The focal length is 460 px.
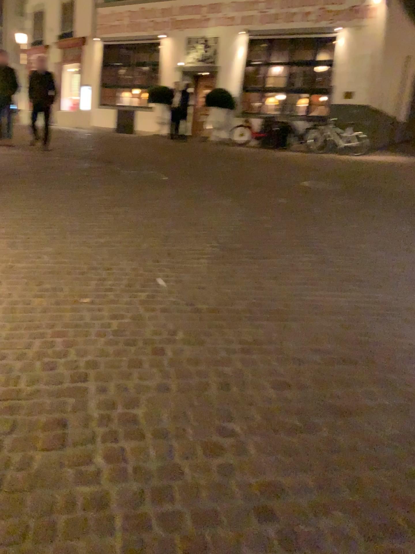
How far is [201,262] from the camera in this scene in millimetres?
3986

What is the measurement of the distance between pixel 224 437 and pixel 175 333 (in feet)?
3.08

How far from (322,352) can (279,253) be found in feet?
6.02

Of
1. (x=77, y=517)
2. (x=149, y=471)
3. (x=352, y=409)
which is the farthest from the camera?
(x=352, y=409)

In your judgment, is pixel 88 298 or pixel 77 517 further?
pixel 88 298

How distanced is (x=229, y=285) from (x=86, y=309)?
112cm

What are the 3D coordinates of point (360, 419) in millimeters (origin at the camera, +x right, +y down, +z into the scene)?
(720, 694, 2141)

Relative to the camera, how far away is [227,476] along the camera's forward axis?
174cm

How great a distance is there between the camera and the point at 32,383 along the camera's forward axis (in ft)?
7.19

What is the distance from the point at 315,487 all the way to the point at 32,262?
280cm

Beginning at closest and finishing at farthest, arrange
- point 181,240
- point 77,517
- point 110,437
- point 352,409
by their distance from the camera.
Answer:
point 77,517
point 110,437
point 352,409
point 181,240

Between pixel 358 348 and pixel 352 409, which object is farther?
pixel 358 348

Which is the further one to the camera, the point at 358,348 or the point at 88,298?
the point at 88,298

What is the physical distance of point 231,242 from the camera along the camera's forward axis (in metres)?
4.59

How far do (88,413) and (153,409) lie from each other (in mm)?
284

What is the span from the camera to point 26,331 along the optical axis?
266cm

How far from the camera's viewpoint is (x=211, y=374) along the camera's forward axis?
2395 millimetres

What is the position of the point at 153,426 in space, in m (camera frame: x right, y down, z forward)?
(-0.23, 0.66, 1.97)

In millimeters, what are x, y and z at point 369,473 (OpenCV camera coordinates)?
(644, 801, 1813)

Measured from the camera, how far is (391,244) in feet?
16.3

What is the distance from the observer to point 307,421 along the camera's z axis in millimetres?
2092

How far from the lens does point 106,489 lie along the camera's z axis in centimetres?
163

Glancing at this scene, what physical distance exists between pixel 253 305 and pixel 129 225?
2.02m
